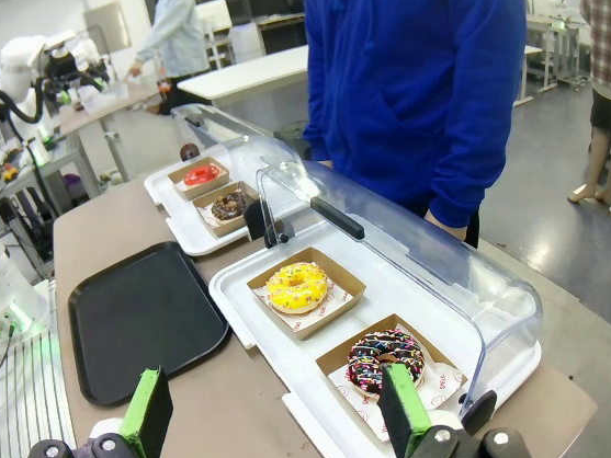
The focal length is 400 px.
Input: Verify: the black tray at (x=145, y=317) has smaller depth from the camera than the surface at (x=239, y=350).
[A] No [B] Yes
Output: A
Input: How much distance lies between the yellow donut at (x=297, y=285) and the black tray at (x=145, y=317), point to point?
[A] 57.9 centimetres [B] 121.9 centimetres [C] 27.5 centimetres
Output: C
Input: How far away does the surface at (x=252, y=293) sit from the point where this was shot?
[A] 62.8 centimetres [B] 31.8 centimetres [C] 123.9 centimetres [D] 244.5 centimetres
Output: A
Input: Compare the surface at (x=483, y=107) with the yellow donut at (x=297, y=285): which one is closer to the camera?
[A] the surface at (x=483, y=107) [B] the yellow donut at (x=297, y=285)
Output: A
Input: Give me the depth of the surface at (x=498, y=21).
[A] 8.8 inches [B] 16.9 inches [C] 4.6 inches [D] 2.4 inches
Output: B
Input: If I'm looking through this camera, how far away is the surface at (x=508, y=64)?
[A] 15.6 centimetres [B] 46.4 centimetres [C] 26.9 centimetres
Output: B
